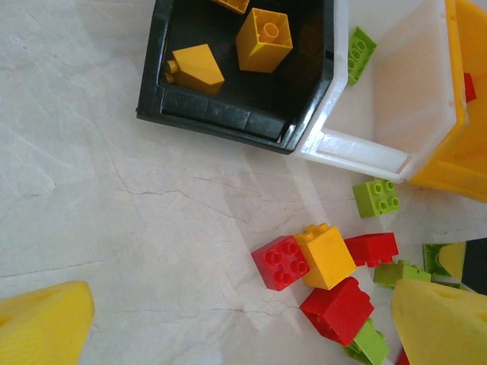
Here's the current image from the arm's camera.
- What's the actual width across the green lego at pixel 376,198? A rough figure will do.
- 4 centimetres
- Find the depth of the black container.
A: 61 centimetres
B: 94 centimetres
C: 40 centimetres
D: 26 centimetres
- D
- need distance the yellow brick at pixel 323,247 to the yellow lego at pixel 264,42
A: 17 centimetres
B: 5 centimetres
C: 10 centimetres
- A
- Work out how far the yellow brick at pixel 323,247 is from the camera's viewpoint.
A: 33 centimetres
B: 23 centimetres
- B
